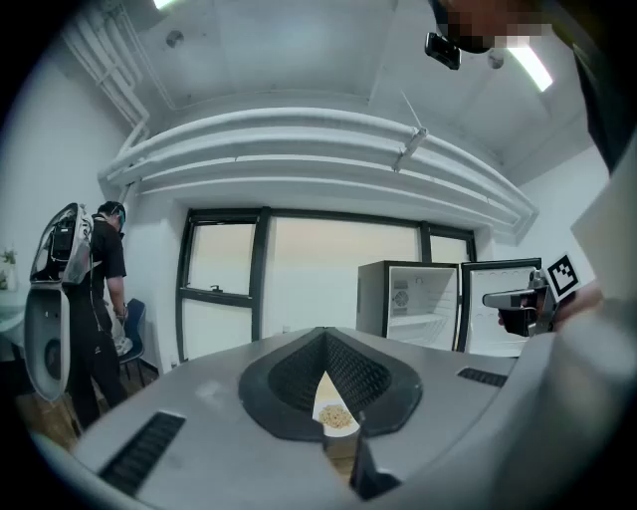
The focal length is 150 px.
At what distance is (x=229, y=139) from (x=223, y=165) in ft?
1.04

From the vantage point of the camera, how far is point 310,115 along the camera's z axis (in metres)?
0.65

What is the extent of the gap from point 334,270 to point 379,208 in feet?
2.31

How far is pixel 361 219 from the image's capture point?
56.69 inches

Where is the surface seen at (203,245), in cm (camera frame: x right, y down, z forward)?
(-120.5, -9.3, 131.3)

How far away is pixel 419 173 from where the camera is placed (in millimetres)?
1011

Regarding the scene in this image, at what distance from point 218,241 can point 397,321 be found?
1.60 metres

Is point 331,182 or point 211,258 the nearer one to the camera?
point 331,182

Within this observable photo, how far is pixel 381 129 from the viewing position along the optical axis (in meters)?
0.70

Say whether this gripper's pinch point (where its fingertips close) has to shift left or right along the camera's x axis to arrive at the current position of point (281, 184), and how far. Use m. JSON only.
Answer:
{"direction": "left", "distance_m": 0.336}

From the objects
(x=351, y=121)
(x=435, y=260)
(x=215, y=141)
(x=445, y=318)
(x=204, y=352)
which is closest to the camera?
(x=445, y=318)

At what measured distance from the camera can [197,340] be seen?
1143 mm

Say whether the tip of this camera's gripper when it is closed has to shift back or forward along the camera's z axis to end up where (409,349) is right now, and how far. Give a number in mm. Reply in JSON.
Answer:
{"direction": "back", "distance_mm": 40}

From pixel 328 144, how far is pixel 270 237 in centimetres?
94.3

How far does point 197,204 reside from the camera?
124.7 cm

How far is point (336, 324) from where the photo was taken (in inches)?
50.29

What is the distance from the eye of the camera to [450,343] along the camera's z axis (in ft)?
1.71

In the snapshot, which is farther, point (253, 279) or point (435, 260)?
point (435, 260)

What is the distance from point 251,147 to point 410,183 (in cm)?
134.9

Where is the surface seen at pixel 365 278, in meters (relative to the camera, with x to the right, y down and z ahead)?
(0.227, 0.121, 0.743)

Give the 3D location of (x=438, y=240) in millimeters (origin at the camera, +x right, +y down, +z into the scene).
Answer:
(1362, -164, 1490)

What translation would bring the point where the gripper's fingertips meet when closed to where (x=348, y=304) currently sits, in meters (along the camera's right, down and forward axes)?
(0.243, 0.398, 1.205)

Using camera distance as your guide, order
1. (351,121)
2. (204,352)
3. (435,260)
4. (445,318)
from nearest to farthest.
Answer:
(445,318)
(351,121)
(204,352)
(435,260)

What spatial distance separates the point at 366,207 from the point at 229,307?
1.56m

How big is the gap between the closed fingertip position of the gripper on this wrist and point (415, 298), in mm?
845

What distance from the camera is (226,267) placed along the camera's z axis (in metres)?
1.30

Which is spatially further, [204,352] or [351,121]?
[204,352]
